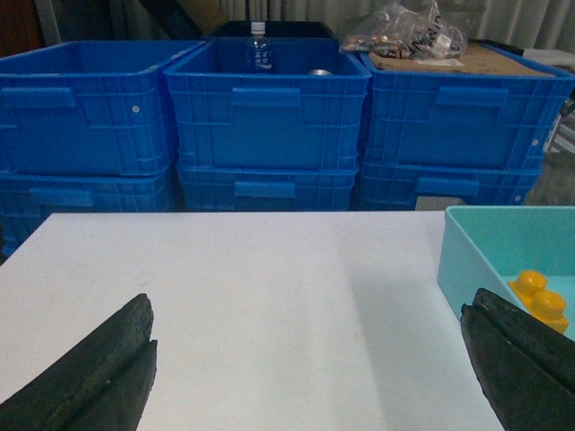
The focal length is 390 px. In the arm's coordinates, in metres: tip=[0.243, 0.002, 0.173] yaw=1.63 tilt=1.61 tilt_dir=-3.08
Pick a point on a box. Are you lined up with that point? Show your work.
Box: pixel (461, 249)
Spot straight below the gripper: below the picture
Offset right in the picture ≈ 0.181 m
Offset up in the picture ≈ 0.257 m
Picture right, in the arm's axes = (cos(yaw), sin(yaw)) = (cos(1.63), sin(1.63)) = (-0.059, 0.998)
Picture up, in the arm's axes = (-sin(yaw), cos(yaw)) = (-0.998, -0.059)
Move = offset right × picture right + offset up × picture up = 0.181 × (-0.059, 0.998) + 0.257 × (-0.998, -0.059) = (-0.267, 0.165) m
Target = tip + move = (0.243, 0.002) + (-0.267, 0.165) = (-0.024, 0.167) m
Distance to move = √((-0.267)² + 0.165²) = 0.314 m
Lined up (within 0.02 m)? 0.314 ≥ 0.02, so no
